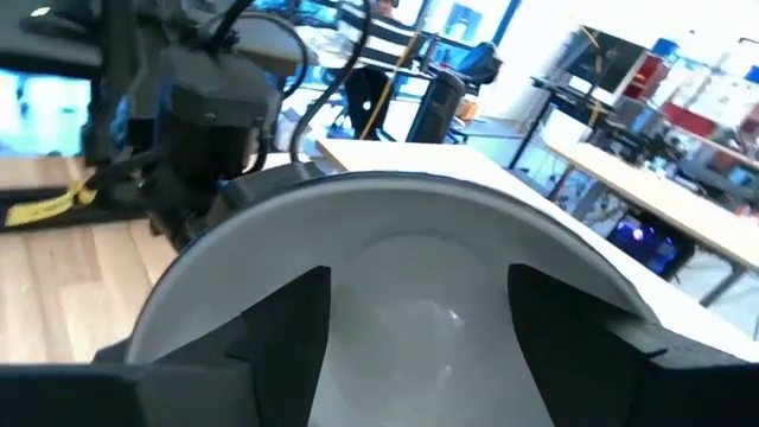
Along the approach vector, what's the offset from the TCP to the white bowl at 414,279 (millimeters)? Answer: approx. 7 mm
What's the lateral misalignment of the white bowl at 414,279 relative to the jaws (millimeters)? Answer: left 2 mm
